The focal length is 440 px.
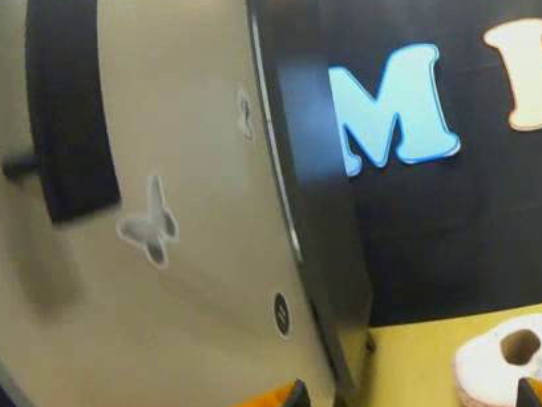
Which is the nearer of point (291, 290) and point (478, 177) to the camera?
point (291, 290)

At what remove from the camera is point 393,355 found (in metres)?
0.650

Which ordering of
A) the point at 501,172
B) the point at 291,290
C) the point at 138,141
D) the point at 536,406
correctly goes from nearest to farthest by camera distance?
the point at 536,406 < the point at 138,141 < the point at 291,290 < the point at 501,172

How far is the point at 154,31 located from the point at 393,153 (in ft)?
2.283

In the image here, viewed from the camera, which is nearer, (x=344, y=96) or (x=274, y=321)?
(x=274, y=321)

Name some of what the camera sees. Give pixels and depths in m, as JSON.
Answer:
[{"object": "open cabinet door", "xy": [148, 148], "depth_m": 0.211}]

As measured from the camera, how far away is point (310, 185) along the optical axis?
45.3 centimetres

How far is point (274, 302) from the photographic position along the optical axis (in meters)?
0.344

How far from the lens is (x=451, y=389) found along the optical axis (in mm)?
528

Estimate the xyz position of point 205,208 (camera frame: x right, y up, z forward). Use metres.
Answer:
(-0.041, -0.003, 0.264)

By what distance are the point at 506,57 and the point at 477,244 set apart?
469 millimetres

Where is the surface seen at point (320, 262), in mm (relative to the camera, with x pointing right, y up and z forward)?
(51, -71, 445)

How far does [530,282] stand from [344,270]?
47.8cm

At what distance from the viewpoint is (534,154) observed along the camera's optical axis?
743 mm

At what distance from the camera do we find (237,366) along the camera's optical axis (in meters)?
0.250

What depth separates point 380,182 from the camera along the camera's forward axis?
84.7 centimetres

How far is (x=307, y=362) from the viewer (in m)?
0.379

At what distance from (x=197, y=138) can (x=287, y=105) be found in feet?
0.555
